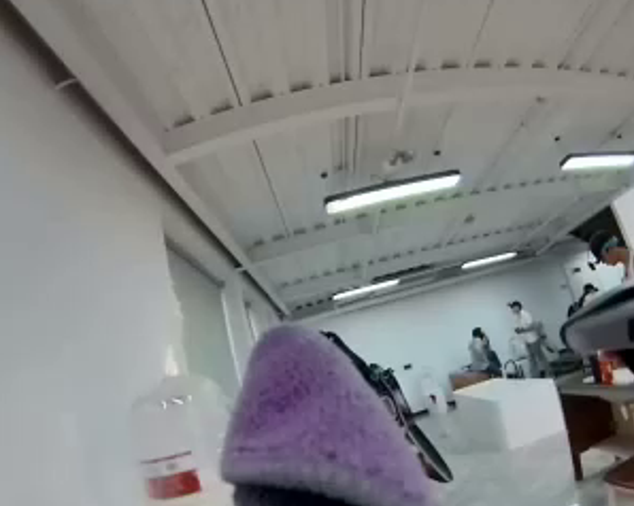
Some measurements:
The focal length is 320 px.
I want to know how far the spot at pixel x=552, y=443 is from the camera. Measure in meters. 2.178
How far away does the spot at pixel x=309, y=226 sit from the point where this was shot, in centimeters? 341.5
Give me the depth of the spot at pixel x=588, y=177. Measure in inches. 140.0
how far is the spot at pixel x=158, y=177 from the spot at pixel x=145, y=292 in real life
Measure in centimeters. 97.5
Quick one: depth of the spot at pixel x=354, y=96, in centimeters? 182.8
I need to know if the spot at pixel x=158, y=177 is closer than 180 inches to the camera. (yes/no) yes
